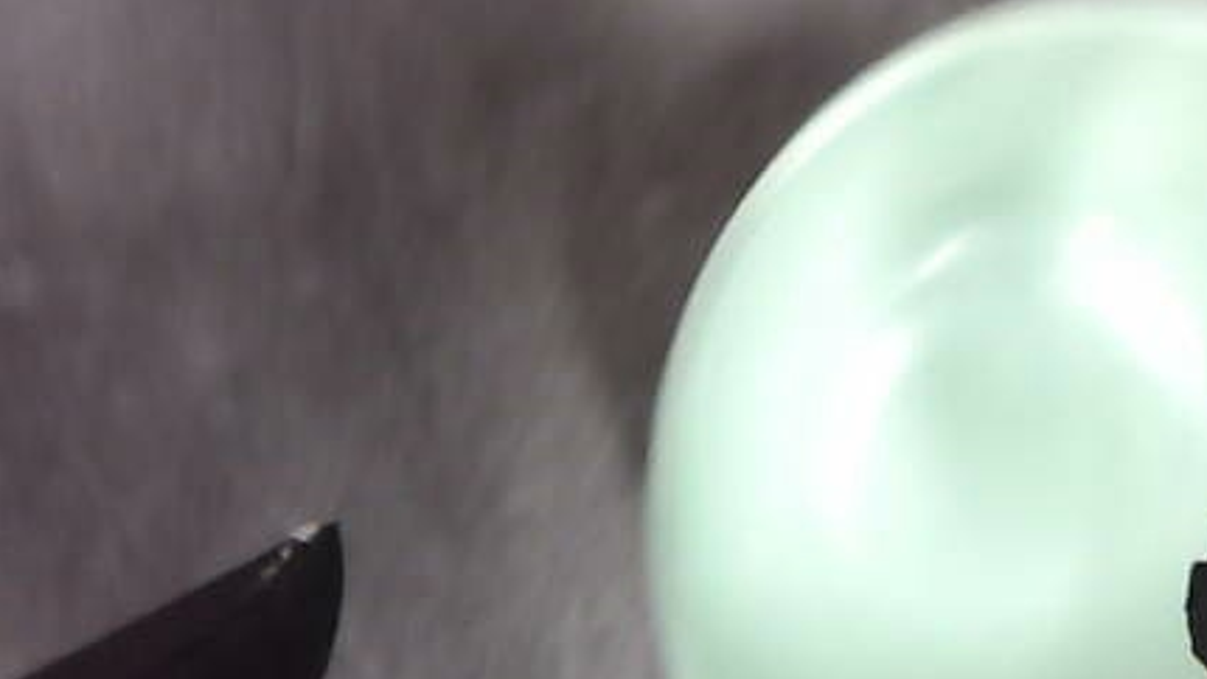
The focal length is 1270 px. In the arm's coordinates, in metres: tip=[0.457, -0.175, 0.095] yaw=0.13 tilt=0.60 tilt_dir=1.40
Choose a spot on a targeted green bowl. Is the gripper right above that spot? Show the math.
Targeted green bowl: at (1127, 265)
Where the gripper would land: (729, 568)
Offset right in the image ≈ 0.073 m
Offset up in the image ≈ 0.051 m
Image right, in the arm's axes = (cos(yaw), sin(yaw)) = (cos(0.13), sin(0.13)) = (0.992, 0.130)
Image up, in the arm's axes = (-sin(yaw), cos(yaw)) = (-0.130, 0.992)
Move = offset right × image right + offset up × image up = 0.073 × (0.992, 0.130) + 0.051 × (-0.130, 0.992) = (0.066, 0.060) m
Target = tip + move = (0.457, -0.175) + (0.066, 0.060) = (0.523, -0.115) m
Distance to move = √(0.066² + 0.060²) = 0.089 m
Lined up (within 0.02 m)? 0.089 ≥ 0.02, so no
